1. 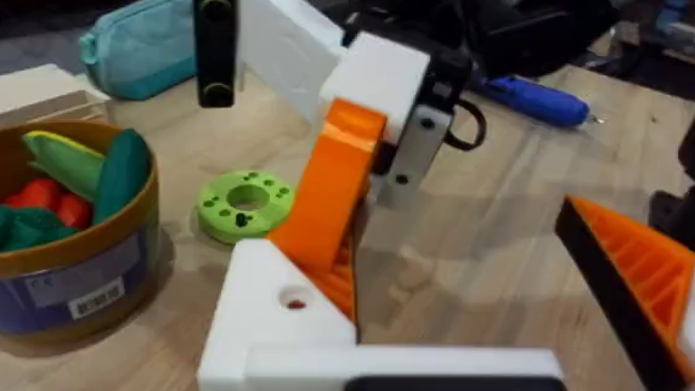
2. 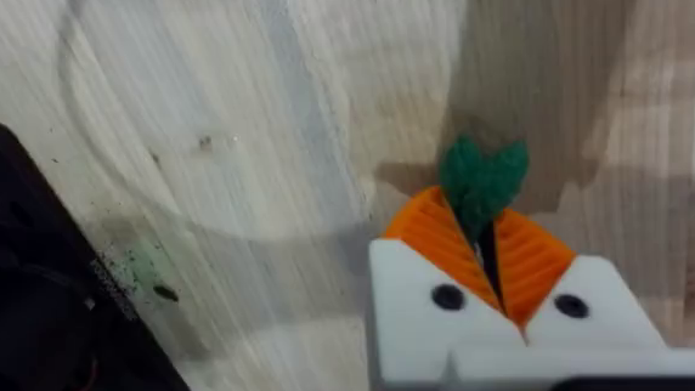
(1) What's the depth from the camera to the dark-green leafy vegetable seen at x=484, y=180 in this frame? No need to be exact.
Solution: The distance from the camera to the dark-green leafy vegetable seen at x=484, y=180 comes out to 8 inches.
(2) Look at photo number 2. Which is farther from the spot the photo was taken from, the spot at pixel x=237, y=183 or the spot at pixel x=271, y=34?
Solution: Out of the spot at pixel x=237, y=183 and the spot at pixel x=271, y=34, the one further from the camera is the spot at pixel x=237, y=183.
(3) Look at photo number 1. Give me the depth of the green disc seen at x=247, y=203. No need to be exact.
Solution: The z-distance from the camera to the green disc seen at x=247, y=203 is 17 inches.
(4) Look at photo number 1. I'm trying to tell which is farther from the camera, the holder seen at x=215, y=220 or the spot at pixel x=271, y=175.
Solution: Of the holder seen at x=215, y=220 and the spot at pixel x=271, y=175, the one sitting further away is the spot at pixel x=271, y=175.
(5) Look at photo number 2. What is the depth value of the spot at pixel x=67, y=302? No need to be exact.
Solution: The camera sees the spot at pixel x=67, y=302 at a depth of 9 inches.
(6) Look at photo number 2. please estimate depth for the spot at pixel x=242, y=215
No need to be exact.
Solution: Measured from the camera, the spot at pixel x=242, y=215 is 9 inches away.
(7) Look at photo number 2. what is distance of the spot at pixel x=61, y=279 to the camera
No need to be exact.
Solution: The camera sees the spot at pixel x=61, y=279 at a depth of 9 inches.
